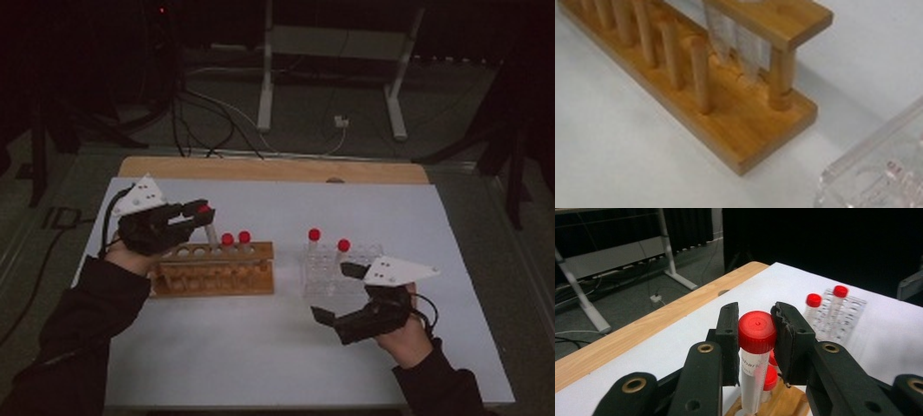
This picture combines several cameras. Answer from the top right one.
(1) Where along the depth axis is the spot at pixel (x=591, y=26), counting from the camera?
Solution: 35.5 centimeters
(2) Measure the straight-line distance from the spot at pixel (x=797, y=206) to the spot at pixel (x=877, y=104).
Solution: 10.0 centimeters
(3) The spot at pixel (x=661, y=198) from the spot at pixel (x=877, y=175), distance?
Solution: 12.6 centimeters
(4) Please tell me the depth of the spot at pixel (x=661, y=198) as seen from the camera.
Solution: 26.6 centimeters
